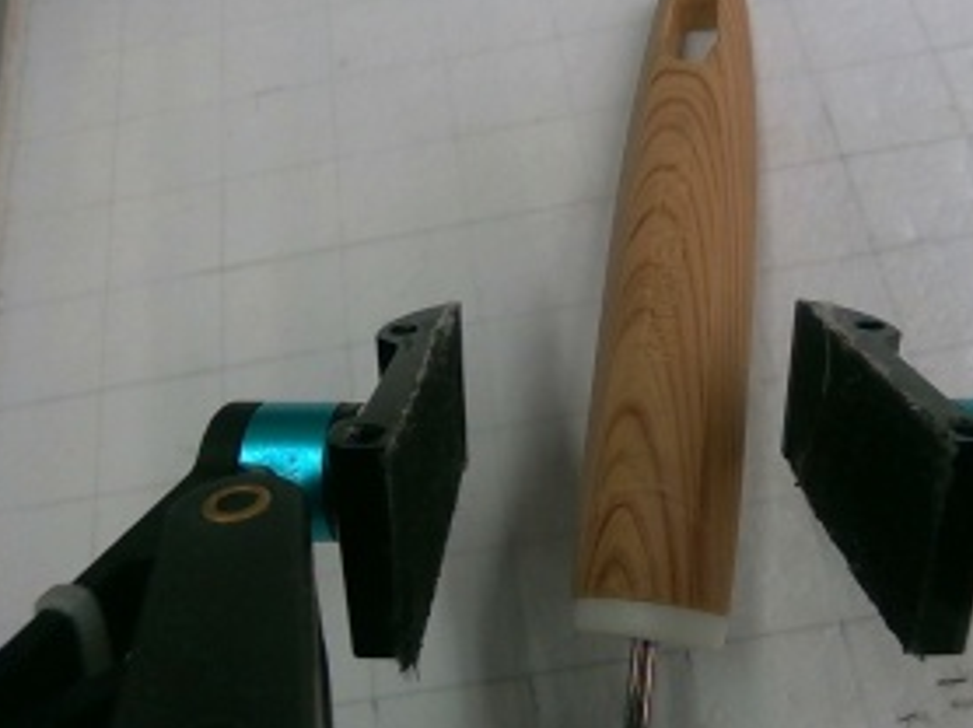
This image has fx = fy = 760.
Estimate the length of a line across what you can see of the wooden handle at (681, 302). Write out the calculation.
Actual size ~ 2.2 cm
Opposite edges: (608, 298), (751, 307)
Apparent size = sqrt((751 - 608)**2 + (307 - 298)**2) = 143 px
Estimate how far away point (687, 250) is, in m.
0.12
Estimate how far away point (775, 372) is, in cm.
12.8
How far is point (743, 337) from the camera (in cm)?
11.3
